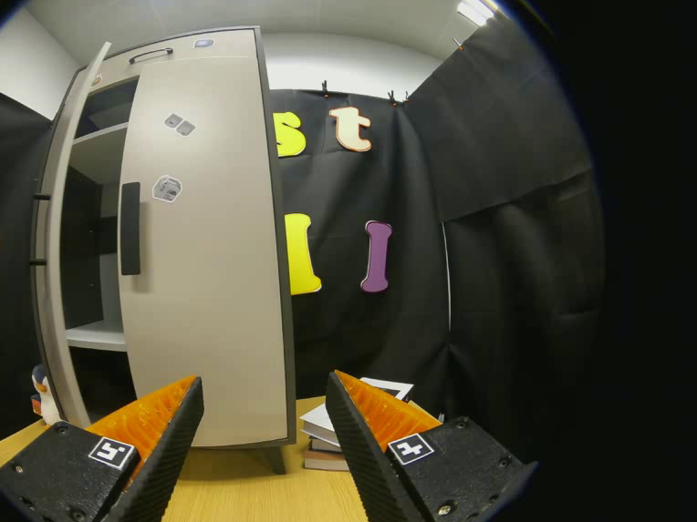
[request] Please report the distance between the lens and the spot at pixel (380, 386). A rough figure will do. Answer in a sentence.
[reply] The z-distance from the camera to the spot at pixel (380, 386) is 56 cm.
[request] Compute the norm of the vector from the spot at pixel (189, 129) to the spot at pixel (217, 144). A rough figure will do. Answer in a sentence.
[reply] A string stretched from the spot at pixel (189, 129) to the spot at pixel (217, 144) would measure 6 cm.
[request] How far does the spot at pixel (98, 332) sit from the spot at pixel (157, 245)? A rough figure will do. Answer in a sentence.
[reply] Between the spot at pixel (157, 245) and the spot at pixel (98, 332), the distance is 33 cm.
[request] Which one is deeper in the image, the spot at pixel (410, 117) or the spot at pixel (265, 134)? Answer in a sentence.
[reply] Between the spot at pixel (265, 134) and the spot at pixel (410, 117), the greater distance from the camera belongs to the spot at pixel (410, 117).
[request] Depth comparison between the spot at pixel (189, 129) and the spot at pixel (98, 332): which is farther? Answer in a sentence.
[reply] In this photo, of the spot at pixel (189, 129) and the spot at pixel (98, 332), the more distant one is the spot at pixel (98, 332).
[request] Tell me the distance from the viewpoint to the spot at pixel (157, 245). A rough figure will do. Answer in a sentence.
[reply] The camera is separated from the spot at pixel (157, 245) by 29 cm.
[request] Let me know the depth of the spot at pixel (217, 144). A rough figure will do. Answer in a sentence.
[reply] The scene depth at the spot at pixel (217, 144) is 33 cm.
